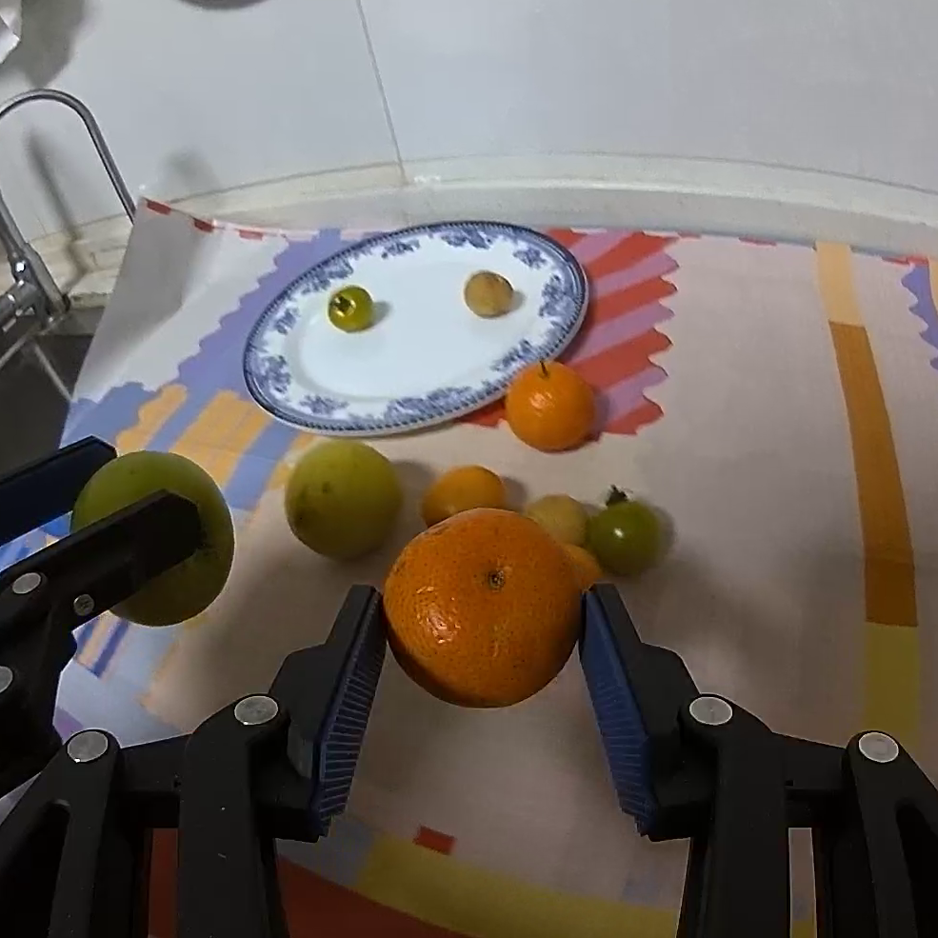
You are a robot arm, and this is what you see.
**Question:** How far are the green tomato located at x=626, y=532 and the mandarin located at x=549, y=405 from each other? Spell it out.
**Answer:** seventy millimetres

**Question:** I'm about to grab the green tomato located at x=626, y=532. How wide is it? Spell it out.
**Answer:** thirty-one millimetres

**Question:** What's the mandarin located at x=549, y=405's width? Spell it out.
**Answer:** forty-two millimetres

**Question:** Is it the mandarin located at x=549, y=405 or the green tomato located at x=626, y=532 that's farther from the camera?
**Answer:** the mandarin

